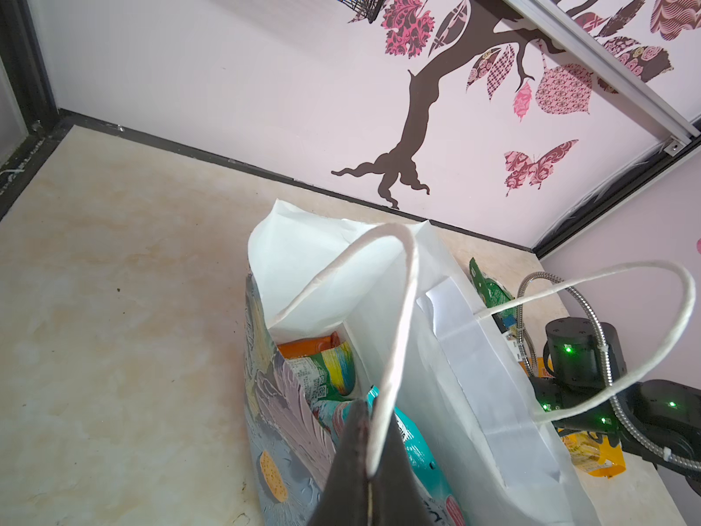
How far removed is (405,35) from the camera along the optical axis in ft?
1.494

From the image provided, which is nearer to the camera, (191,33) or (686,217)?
(191,33)

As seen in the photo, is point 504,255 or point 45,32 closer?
point 45,32

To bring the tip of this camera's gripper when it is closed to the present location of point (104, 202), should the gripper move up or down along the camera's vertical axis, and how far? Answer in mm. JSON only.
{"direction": "up", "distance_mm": 125}

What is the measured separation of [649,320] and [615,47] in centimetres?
57.6

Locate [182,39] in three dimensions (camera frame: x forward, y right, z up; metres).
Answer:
(0.429, -0.242, 0.304)

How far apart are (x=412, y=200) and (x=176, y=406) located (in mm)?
600

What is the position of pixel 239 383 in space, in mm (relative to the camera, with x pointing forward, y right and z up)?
(367, -132, -134)

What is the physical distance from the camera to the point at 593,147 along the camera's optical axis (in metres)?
0.666

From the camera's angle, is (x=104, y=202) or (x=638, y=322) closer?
(x=104, y=202)

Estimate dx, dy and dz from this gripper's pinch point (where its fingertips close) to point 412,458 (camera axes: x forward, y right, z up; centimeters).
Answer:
(17.3, 5.2, -11.7)

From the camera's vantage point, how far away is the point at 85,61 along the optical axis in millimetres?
437

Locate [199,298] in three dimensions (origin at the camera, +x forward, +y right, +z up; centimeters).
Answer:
(40.2, -19.8, -4.2)

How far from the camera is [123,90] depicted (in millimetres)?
471

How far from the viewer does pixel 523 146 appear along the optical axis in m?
0.646

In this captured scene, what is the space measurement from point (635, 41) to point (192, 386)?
86.1 cm

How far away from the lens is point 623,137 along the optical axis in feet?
2.132

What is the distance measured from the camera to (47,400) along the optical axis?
0.297 m

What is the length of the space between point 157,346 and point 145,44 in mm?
397

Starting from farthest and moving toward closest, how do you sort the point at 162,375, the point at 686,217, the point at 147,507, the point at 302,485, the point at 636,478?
the point at 686,217, the point at 636,478, the point at 162,375, the point at 147,507, the point at 302,485

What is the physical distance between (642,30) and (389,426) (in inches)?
29.92

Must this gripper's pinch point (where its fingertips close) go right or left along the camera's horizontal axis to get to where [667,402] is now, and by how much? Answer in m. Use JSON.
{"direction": "right", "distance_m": 0.318}

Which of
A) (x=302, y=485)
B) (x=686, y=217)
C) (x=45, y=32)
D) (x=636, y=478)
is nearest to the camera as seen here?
(x=302, y=485)

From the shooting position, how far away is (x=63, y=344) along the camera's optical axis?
32.2 cm

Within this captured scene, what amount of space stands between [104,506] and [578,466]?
2.156 ft

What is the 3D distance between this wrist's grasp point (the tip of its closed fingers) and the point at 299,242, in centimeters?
15.8

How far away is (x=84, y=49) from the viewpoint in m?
0.426
